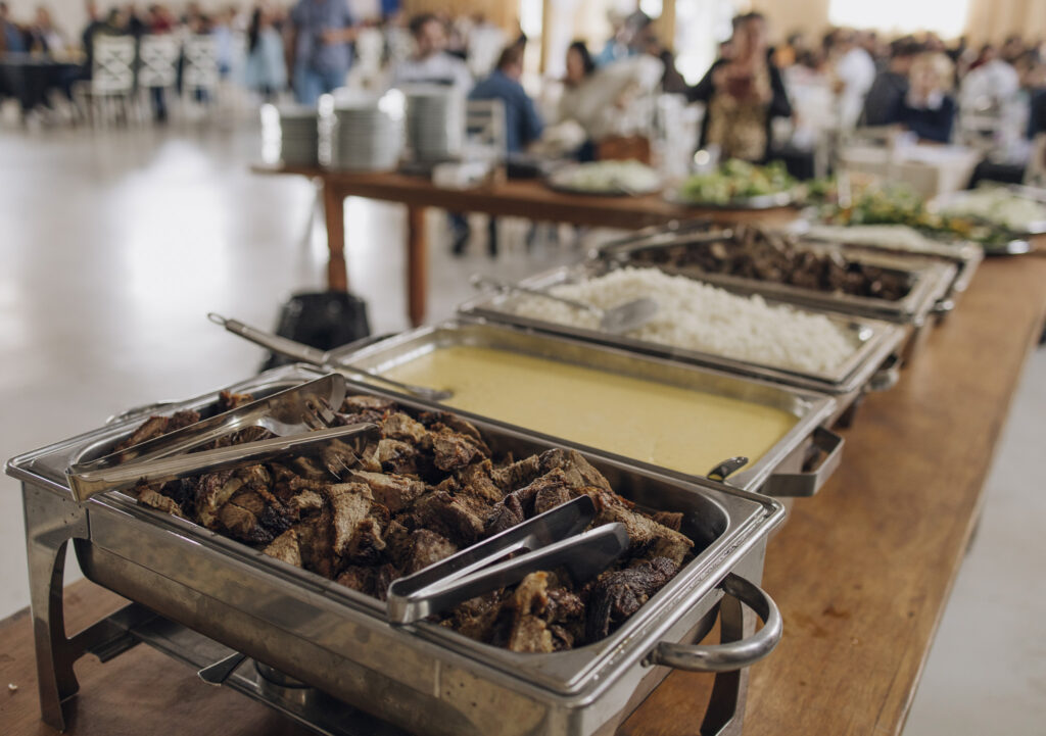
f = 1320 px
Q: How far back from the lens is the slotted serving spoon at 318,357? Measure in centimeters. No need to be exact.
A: 135 cm.
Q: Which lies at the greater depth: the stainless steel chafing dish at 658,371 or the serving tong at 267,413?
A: The stainless steel chafing dish.
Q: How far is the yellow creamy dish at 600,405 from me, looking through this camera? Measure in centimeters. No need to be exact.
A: 142 cm.
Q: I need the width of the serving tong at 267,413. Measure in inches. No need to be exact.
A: 2 in.
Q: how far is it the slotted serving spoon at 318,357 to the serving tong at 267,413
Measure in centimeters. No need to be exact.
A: 23 cm.
